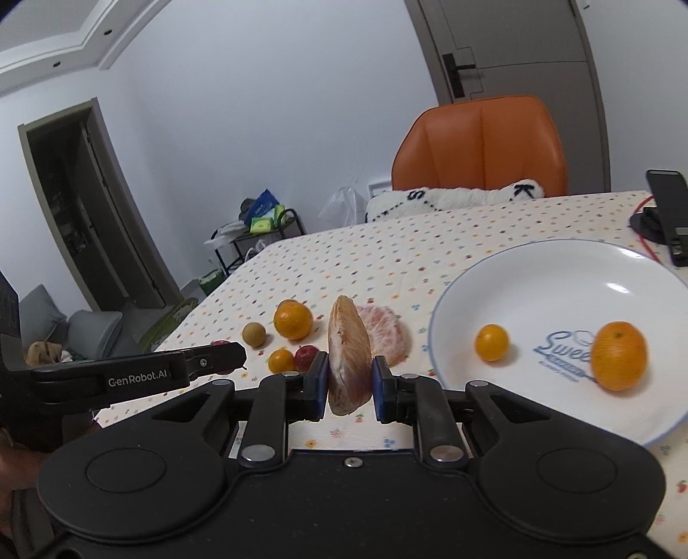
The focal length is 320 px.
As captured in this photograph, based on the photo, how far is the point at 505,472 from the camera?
0.047 meters

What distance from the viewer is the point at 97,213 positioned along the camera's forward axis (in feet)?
7.529

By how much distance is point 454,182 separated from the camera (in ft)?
2.583

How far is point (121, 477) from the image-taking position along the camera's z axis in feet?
0.127

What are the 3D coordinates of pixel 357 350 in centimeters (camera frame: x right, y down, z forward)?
(0.2, 2.7, 13.0)

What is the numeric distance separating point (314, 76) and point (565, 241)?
1.724 meters

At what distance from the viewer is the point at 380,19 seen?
1222 mm

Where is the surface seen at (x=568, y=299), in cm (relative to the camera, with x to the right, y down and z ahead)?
(17.7, 1.2, 22.3)

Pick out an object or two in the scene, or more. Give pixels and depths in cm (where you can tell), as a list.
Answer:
- skin-covered pomelo wedge [349, 353]: 12.6 cm
- larger orange [618, 355]: 13.3 cm
- white plate [559, 267]: 23.9 cm
- stand [649, 226]

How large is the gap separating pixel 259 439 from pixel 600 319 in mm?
248

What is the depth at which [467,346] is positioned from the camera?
0.700 feet

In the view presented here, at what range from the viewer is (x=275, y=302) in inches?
15.83

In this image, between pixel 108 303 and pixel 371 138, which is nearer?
pixel 371 138

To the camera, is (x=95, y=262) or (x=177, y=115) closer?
(x=177, y=115)

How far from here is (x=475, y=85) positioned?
1.279 meters

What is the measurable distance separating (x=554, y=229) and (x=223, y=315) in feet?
1.475

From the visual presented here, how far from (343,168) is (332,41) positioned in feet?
2.461

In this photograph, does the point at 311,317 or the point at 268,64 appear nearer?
the point at 311,317
